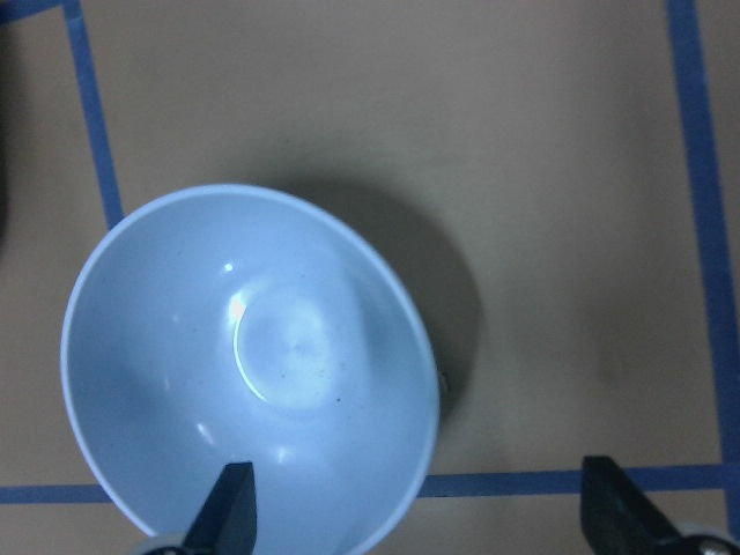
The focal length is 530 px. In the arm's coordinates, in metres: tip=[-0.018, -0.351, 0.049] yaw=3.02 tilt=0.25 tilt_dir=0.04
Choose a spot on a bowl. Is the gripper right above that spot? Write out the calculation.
Bowl: pixel (253, 369)
Where the gripper would land: (438, 403)
Error right in the image: about -0.078 m
Error up in the image: about 0.011 m
Image right, in the arm's axes = (cos(yaw), sin(yaw)) = (cos(3.02), sin(3.02)) = (-0.993, 0.121)
Image up, in the arm's axes = (-sin(yaw), cos(yaw)) = (-0.121, -0.993)
Move = error right * image right + error up * image up = -0.078 * (-0.993, 0.121) + 0.011 * (-0.121, -0.993) = (0.076, -0.020) m
New position = tip + move = (-0.018, -0.351) + (0.076, -0.020) = (0.058, -0.371) m
Distance to move = sqrt(0.076^2 + (-0.020)^2) = 0.079 m
Lined up (within 0.02 m)? 0.079 >= 0.02, so no
